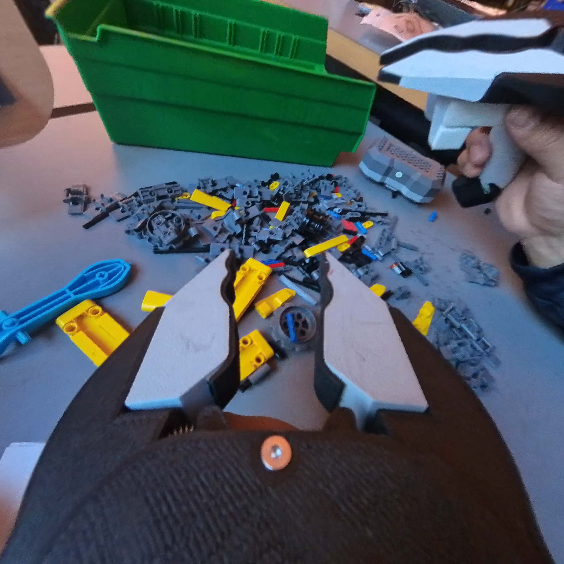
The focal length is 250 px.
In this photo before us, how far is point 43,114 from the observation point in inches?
7.09

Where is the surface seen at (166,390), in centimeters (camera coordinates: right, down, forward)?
(-3.0, 2.8, 6.5)

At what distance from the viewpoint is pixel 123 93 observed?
230 millimetres

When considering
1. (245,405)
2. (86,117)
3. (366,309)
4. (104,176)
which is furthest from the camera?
(86,117)

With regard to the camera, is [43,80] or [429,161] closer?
[43,80]

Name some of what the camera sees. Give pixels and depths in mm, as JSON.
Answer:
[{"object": "grey table", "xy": [43, 243], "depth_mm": 196}]

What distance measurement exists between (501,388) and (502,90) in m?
0.22

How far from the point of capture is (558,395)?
22.6 cm

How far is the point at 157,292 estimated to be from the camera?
18.8 centimetres

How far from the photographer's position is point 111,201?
226 mm

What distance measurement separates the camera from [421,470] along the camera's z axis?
0.160 feet

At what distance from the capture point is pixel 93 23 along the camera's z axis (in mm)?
241

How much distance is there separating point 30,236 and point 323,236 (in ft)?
0.82

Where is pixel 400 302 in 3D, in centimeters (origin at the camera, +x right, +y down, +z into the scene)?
(11.4, 2.0, 24.4)

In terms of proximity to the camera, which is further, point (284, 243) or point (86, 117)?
point (86, 117)

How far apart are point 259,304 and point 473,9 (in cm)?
99.3

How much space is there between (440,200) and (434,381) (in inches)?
14.48

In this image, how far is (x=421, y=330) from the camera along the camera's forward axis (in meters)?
0.23
